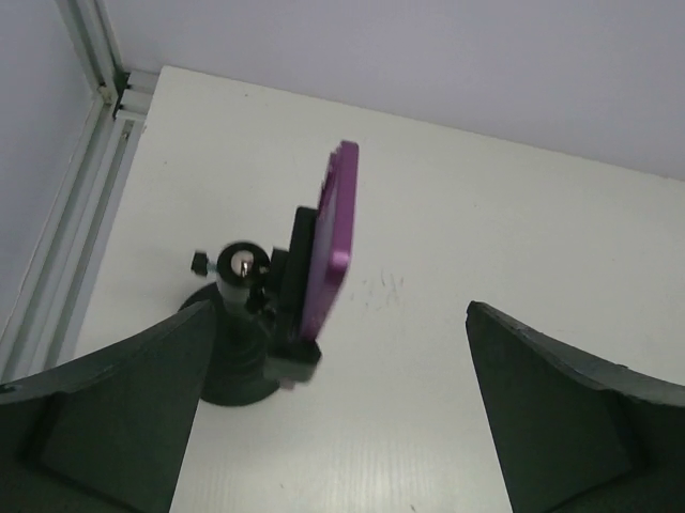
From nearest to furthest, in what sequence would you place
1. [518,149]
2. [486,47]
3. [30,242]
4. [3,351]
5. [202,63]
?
[3,351], [30,242], [486,47], [202,63], [518,149]

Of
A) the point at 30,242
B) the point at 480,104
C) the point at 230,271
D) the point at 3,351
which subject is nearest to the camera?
the point at 230,271

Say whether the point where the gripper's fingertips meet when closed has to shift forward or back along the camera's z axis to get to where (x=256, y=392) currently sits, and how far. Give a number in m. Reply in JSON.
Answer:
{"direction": "forward", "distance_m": 0.201}

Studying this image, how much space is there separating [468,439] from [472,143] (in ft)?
1.167

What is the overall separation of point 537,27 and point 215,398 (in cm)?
46.3

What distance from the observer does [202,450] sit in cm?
33.4

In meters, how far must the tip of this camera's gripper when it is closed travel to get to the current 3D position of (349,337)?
0.255

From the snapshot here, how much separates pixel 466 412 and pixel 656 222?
0.405 metres

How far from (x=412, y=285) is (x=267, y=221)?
0.163m

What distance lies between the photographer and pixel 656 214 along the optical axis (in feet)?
1.883

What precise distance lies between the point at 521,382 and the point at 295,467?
29.0 centimetres

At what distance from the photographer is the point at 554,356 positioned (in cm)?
9.3

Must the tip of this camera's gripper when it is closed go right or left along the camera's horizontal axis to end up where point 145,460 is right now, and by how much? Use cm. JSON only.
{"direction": "left", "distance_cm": 4.6}

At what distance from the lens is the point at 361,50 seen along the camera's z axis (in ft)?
1.471

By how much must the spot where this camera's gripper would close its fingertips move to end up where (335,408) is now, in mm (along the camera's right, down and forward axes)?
(-7, 112, 221)

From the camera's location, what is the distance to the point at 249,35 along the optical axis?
0.437 meters

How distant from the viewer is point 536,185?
1.762ft

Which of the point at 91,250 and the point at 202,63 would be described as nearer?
the point at 91,250

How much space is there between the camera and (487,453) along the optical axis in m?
0.387

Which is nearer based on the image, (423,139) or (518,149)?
(423,139)

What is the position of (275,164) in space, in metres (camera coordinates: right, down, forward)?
(-0.075, -0.108, 0.455)

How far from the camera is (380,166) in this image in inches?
19.20

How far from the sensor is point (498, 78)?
1.548 ft

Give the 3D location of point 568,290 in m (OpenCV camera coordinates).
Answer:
(0.260, 0.031, 0.484)

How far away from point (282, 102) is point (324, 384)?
0.323m

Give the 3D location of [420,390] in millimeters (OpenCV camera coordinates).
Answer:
(71, 120, 395)

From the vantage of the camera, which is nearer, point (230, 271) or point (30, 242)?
point (230, 271)
